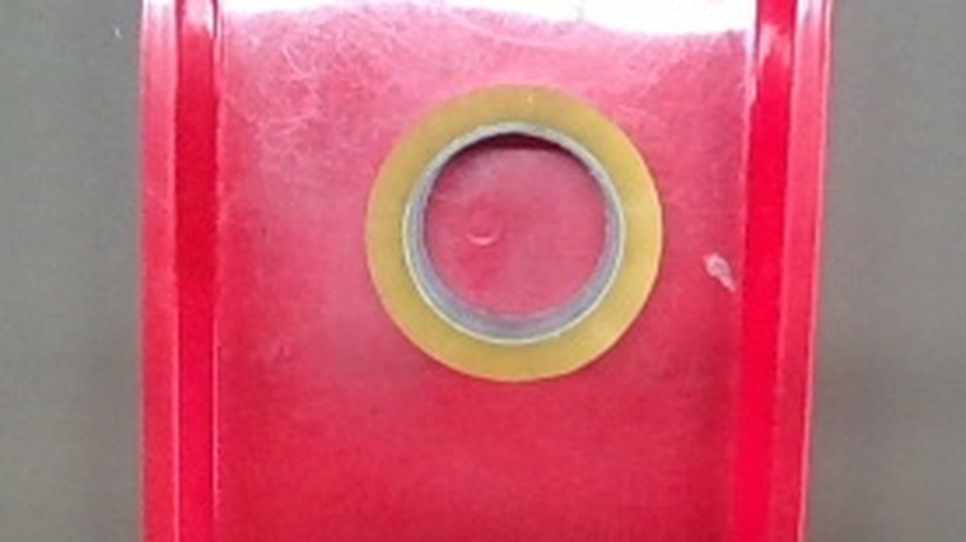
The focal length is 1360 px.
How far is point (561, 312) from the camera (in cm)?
54.1
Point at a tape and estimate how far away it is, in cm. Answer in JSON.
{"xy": [540, 344], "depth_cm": 51.0}
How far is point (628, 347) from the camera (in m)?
0.561
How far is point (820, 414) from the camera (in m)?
0.563
